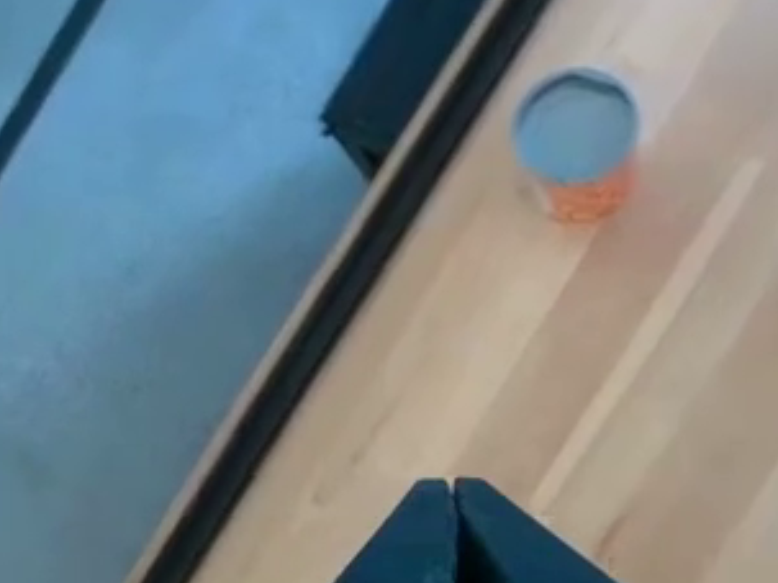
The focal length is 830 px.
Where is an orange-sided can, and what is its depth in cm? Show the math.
Pixel: (579, 137)
Endpoints: (575, 70), (575, 222)
Size in pixels = 222 - 70 = 152 px
Actual size: about 8.0 cm
Distance from the camera = focal length * actual size / size in pixels = 830 * 8.0 / 152 = 43.7 cm
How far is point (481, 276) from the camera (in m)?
0.490
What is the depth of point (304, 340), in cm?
50.6
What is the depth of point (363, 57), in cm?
94.1
